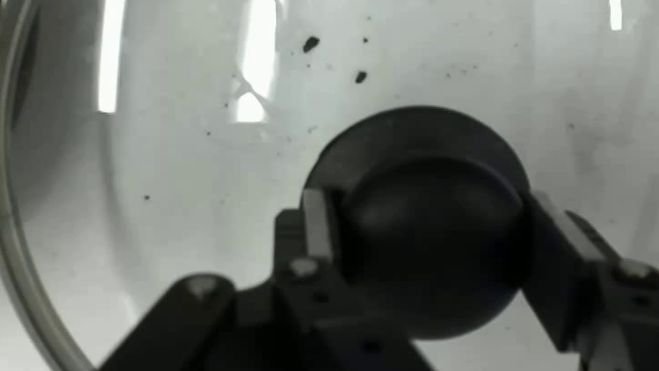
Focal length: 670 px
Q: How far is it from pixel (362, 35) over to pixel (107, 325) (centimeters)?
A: Looks like 15.4 centimeters.
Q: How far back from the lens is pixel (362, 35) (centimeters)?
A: About 23.5 centimeters.
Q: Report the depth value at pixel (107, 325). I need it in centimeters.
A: I'd estimate 27.0 centimeters.
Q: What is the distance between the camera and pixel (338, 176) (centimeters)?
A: Somewhere near 16.3 centimeters.
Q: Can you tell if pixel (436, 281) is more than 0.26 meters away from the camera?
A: Nope.
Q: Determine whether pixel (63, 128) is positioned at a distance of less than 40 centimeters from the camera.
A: Yep.
